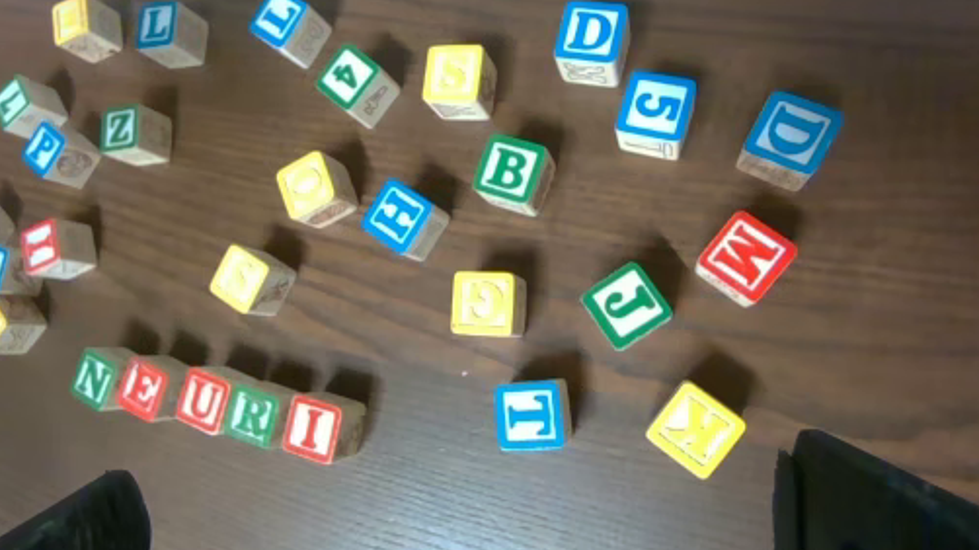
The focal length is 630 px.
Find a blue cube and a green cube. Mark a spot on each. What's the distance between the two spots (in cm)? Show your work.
Blue cube: at (656, 110), depth ~ 29.0 cm
Green cube: at (513, 180), depth ~ 30.8 cm
Gap in the image plane ~ 7.0 cm
Depth gap = 30.8 - 29.0 = 1.8 cm
Total distance = sqrt(gap in the image plane**2 + depth gap**2) = sqrt(7.0**2 + 1.8**2) = 7.2 cm
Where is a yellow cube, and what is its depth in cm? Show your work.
Position in the image: (695, 432)
Edge pixels: (675, 457), (717, 401)
Span in pixels = sqrt((717 - 675)**2 + (457 - 401)**2) = 70 px
Real span ~ 3.0 cm
Depth = focal length * real span / span in pixels = 630 * 3.0 / 70 = 27.0 cm
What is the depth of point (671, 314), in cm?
27.8
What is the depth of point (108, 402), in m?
0.377
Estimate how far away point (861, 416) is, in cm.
27.4
